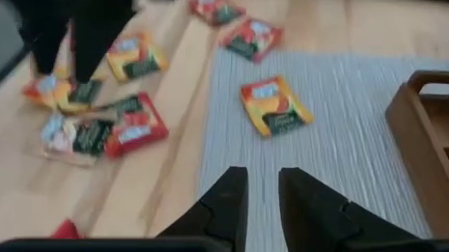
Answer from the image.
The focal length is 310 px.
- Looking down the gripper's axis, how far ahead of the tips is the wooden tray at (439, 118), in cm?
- The wooden tray at (439, 118) is 22.3 centimeters ahead.
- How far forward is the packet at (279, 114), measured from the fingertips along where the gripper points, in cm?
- Looks like 23.1 centimeters.
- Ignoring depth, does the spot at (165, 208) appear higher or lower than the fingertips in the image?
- In the image, the spot at (165, 208) appears lower than the fingertips.
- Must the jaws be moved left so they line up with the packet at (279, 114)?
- no
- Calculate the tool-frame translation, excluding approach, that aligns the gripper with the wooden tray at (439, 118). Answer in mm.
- Shift 215 millimeters right and 62 millimeters down.
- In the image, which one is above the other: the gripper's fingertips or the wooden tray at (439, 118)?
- The wooden tray at (439, 118) appears above the gripper's fingertips in the image.
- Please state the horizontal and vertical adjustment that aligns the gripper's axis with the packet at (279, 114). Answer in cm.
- It's 4.0 centimeters right and 6.1 centimeters down.
